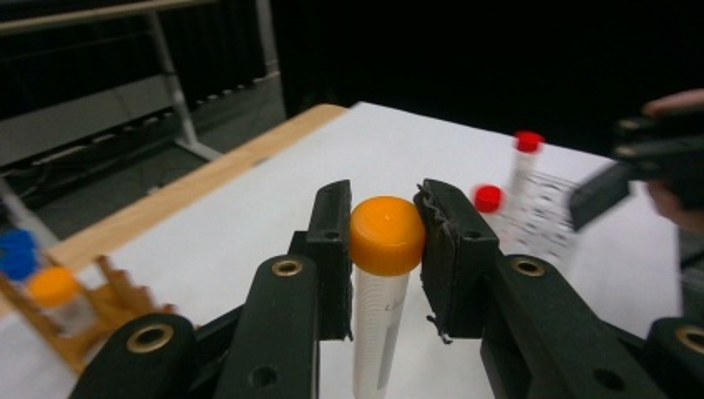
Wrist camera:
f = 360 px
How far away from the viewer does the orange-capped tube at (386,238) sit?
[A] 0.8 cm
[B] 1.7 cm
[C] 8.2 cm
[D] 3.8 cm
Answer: [C] 8.2 cm
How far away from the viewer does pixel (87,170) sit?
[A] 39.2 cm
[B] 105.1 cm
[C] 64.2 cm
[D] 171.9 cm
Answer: [D] 171.9 cm
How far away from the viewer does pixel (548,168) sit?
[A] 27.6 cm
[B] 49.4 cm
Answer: [B] 49.4 cm
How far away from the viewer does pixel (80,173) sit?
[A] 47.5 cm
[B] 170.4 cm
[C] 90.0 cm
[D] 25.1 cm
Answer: [B] 170.4 cm
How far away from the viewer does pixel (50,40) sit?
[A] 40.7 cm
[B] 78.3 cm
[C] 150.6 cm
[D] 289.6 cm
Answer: [C] 150.6 cm
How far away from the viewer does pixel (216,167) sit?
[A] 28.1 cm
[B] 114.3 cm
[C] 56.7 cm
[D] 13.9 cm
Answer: [C] 56.7 cm
